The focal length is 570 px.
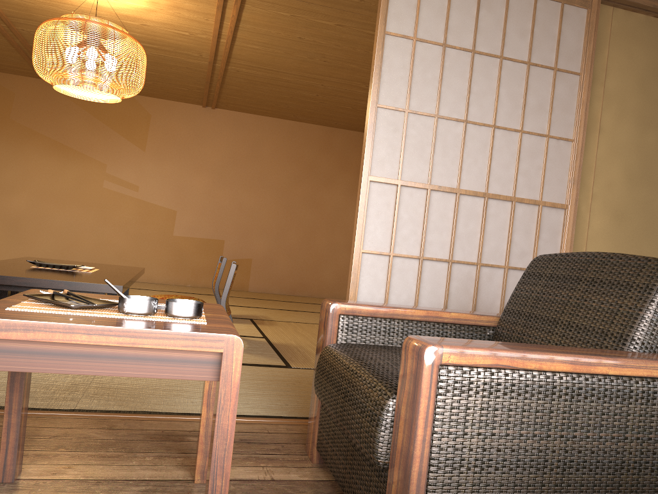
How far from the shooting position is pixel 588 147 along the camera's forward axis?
2596 mm

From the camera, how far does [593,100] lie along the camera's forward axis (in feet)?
8.51

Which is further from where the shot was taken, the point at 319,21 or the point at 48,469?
the point at 319,21

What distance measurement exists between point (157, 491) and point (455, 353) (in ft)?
3.02

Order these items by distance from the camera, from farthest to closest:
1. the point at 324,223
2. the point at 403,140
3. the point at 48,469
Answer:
the point at 324,223
the point at 403,140
the point at 48,469

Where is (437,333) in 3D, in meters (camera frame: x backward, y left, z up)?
(-1.93, -0.37, -0.25)

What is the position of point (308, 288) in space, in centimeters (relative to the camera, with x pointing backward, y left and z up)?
(-833, 30, -44)

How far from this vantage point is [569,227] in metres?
2.52

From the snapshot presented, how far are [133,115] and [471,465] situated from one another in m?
7.49

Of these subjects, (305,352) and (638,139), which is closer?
(638,139)

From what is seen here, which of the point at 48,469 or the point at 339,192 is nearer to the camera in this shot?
the point at 48,469

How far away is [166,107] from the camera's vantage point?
25.4 ft

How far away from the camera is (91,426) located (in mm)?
1960

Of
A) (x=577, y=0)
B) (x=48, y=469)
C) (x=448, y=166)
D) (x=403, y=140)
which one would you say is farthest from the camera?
(x=448, y=166)

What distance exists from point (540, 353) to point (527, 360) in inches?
1.3

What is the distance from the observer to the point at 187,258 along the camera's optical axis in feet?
25.9

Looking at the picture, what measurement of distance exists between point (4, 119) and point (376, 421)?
7.66 m

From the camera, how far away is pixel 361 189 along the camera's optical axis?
228 centimetres

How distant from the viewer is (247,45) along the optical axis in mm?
5280

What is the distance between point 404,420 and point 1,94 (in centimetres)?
783

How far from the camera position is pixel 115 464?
1671 mm

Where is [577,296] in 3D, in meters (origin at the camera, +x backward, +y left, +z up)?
(-1.65, -0.72, -0.11)

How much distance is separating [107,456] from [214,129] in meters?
6.70
